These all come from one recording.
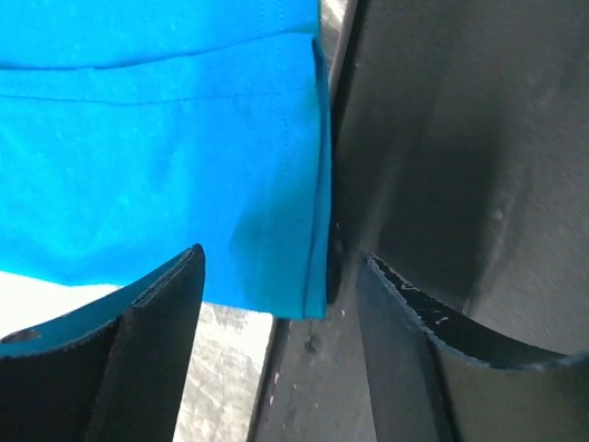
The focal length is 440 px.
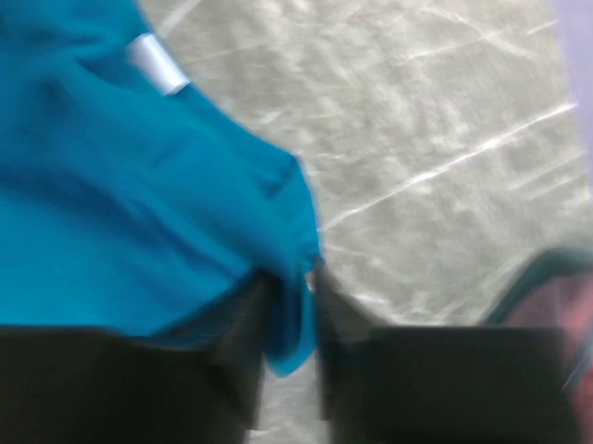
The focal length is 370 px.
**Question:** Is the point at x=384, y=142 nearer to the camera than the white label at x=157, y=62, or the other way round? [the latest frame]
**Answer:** the white label at x=157, y=62

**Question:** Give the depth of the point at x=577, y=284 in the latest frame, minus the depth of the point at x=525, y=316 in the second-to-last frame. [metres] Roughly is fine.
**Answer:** 0.13 m

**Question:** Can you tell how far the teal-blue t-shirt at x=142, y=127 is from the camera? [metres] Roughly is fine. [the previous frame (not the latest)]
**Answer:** 0.18 m

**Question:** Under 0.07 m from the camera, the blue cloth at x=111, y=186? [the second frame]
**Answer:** no

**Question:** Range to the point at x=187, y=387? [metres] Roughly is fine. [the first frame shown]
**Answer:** 0.20 m

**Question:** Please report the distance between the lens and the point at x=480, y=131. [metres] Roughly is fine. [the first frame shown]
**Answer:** 0.14 m

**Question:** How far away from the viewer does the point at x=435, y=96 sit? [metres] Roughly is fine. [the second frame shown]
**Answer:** 0.24 m

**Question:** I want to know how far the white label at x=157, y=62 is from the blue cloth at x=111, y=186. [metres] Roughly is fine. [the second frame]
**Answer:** 0.06 m

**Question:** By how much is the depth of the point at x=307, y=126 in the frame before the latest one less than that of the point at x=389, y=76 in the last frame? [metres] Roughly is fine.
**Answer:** 0.06 m

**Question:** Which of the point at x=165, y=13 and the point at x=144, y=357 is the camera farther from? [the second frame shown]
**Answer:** the point at x=165, y=13

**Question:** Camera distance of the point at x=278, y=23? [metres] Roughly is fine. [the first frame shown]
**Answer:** 0.16 m

